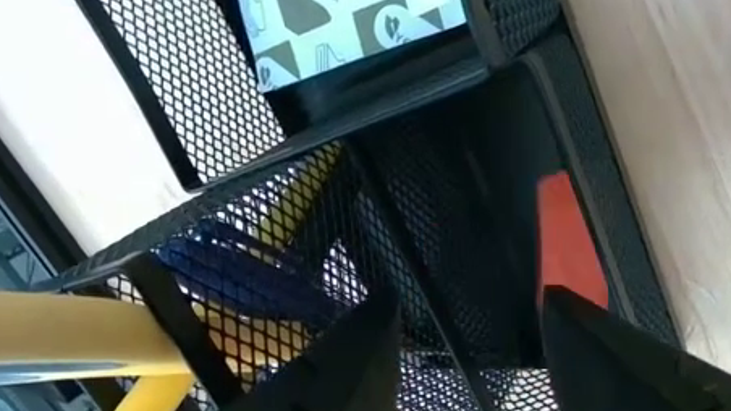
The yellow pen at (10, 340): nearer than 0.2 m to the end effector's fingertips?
yes
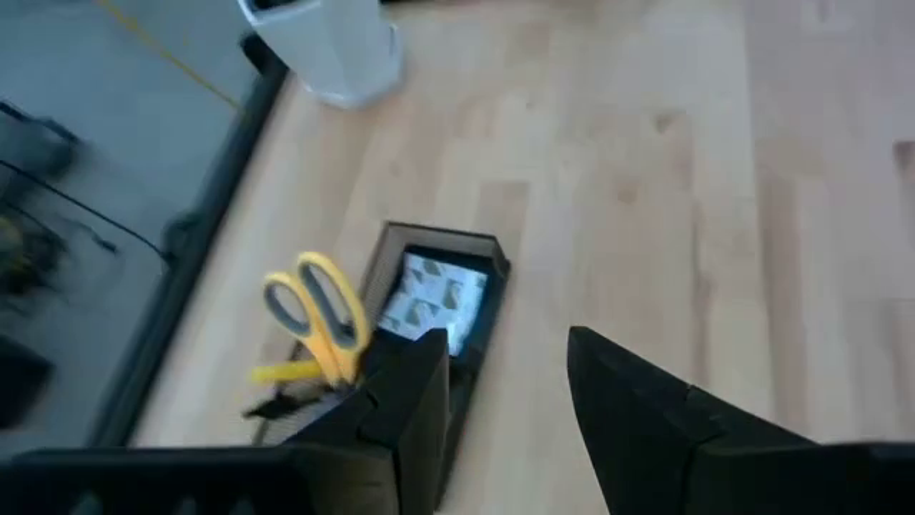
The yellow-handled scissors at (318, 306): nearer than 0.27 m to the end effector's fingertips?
yes
